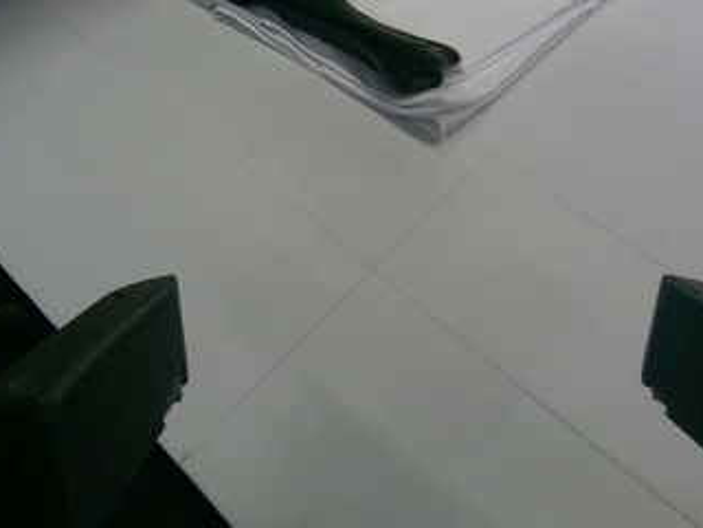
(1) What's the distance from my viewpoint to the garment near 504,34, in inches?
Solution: Around 11.3 inches.
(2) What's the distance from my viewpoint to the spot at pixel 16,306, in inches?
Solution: Around 8.1 inches.
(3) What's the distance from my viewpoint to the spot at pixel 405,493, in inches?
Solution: Around 6.8 inches.
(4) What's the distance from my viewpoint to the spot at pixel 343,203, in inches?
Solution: Around 9.1 inches.
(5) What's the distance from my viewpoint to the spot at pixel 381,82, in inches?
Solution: Around 10.1 inches.
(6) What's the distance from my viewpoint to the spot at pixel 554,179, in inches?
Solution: Around 9.5 inches.
